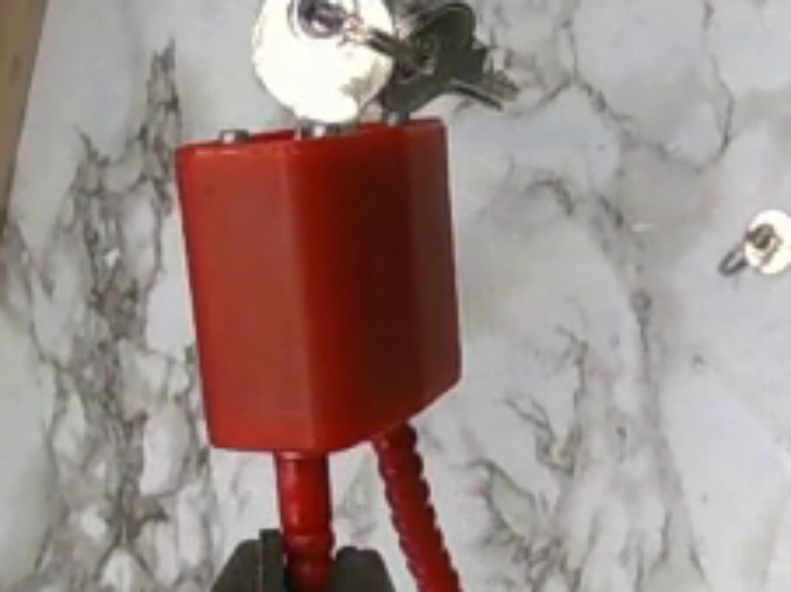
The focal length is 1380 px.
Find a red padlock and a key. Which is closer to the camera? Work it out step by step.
Red padlock: at (320, 243), depth ≈ 12.9 cm
Key: at (778, 243), depth ≈ 45.1 cm
Compare the depths: 12.9 < 45.1
Answer: red padlock
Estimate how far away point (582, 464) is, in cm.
48.3
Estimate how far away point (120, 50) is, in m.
0.571
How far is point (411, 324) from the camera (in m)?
0.137
